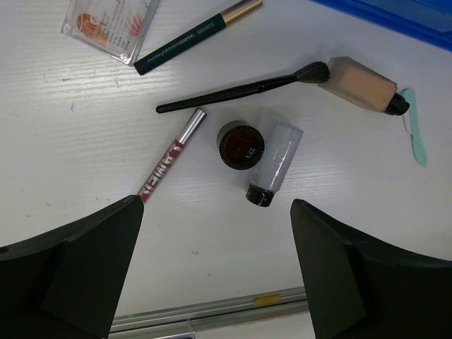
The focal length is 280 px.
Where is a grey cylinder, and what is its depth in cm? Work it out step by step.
Location: (275, 162)
Edges: (256, 204), (288, 124)
Span in pixels = √((288 − 256)² + (204 − 124)²) = 86 px
Physical span ≈ 9.0 cm
Depth = focal length × physical span / span in pixels = 280 × 9.0 / 86 = 29.3 cm
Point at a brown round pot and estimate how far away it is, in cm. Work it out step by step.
Location: (240, 145)
Edges: (217, 145), (264, 145)
Span in pixels = 264 − 217 = 47 px
Physical span ≈ 4.6 cm
Depth = focal length × physical span / span in pixels = 280 × 4.6 / 47 = 27.4 cm
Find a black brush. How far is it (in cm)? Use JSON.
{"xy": [244, 87], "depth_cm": 27.6}
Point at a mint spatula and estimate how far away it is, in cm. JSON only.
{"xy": [416, 127], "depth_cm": 32.7}
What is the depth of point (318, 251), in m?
0.106
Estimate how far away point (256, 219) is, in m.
0.341
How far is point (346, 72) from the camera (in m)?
0.267
